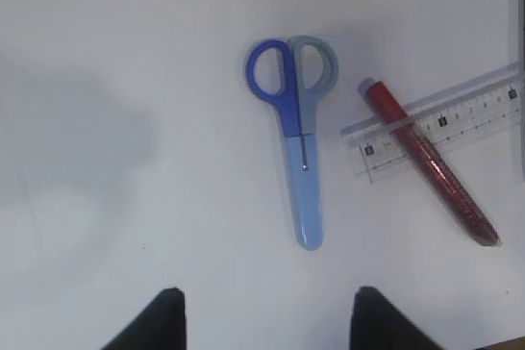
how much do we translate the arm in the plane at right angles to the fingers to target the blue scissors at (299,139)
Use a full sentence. To point right at the blue scissors at (299,139), I need to shift 19 mm to the right and 6 mm up.
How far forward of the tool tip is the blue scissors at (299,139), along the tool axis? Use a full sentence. Projected onto the approach axis, the distance from the fingertips to the blue scissors at (299,139) comes to 163 mm.
